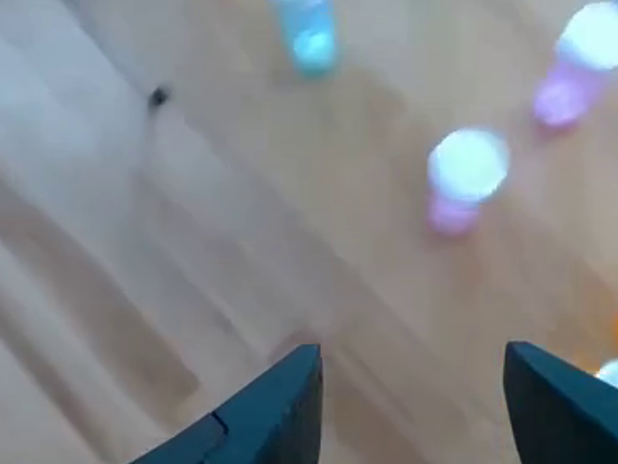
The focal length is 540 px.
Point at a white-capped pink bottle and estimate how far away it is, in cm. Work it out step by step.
Position in the image: (602, 37)
Edges: (557, 44), (607, 84)
Size in pixels = √((607 - 557)² + (84 - 44)²) = 64 px
Actual size ≈ 2.6 cm
Depth = focal length × actual size / size in pixels = 540 × 2.6 / 64 = 21.9 cm
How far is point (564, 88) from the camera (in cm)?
23.5
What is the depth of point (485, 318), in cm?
24.4
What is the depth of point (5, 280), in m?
0.406
